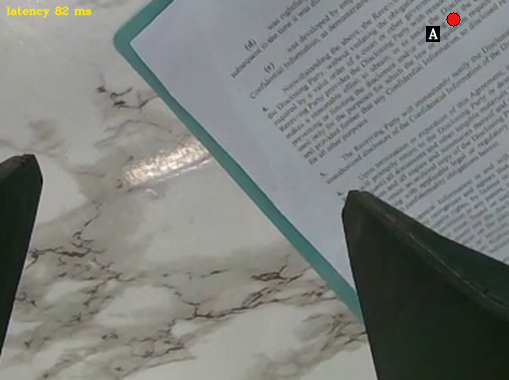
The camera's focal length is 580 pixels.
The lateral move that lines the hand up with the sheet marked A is 0.112 m right.
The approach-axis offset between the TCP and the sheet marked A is 0.111 m.
